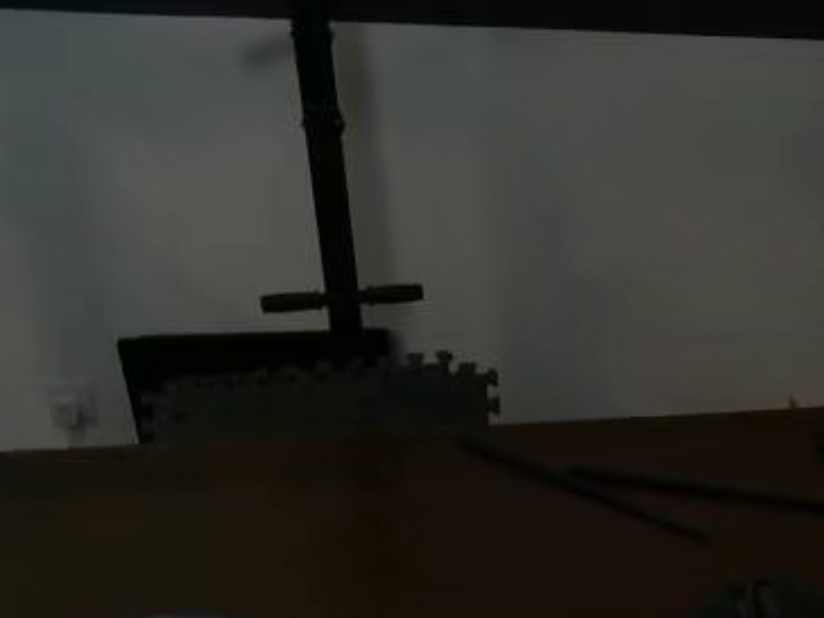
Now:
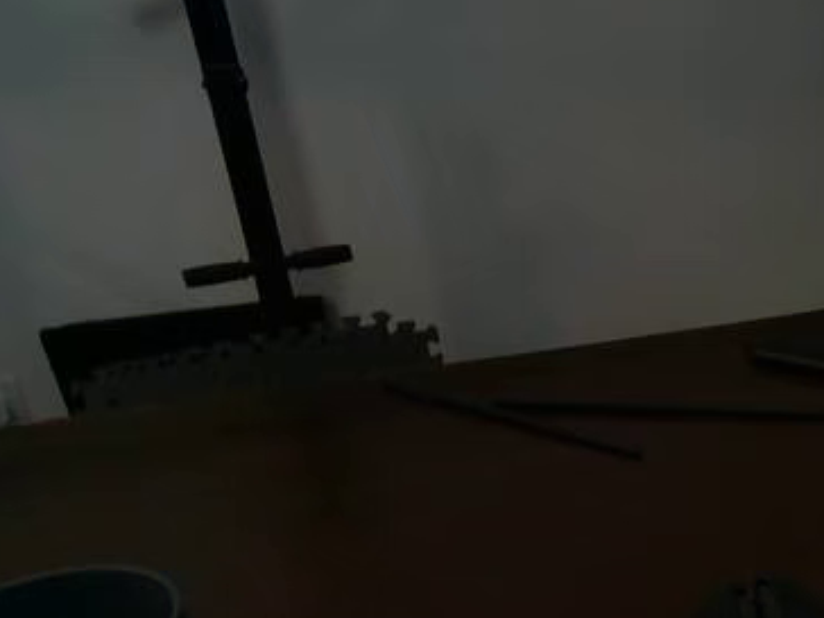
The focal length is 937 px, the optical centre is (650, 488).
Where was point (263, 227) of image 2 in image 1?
[342, 261]
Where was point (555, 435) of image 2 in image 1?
[625, 509]
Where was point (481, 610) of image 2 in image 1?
out of view
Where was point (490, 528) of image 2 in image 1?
[559, 601]
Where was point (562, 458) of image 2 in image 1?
[631, 534]
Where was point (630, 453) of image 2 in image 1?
[698, 536]
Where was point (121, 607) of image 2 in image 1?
out of view
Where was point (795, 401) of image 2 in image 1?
out of view
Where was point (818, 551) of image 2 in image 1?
out of view
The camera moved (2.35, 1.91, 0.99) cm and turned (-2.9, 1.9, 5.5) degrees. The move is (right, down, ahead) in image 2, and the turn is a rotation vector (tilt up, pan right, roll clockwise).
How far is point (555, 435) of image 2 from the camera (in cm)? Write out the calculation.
Same point in image 1: (625, 509)
Lens distortion: small
With the camera's turn undone = (625, 509) rotated by (2.9, -1.9, -5.5) degrees = (594, 465)
Parallax in x = 594 - 555 = 39 px
Pixels from centre = 594 - 650 = -56 px
Depth = (focal length * move right - pixels from centre * move ahead) / parallax = (937 * 2.35 - (-56) * 0.99) / 39 = (2201.95 - (-55.44)) / 39 = 2257.39 / 39 = 57.9 cm
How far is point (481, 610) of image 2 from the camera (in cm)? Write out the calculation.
Same point in image 1: out of view, so can't triangulate
Estimated depth ~ 41.2 cm
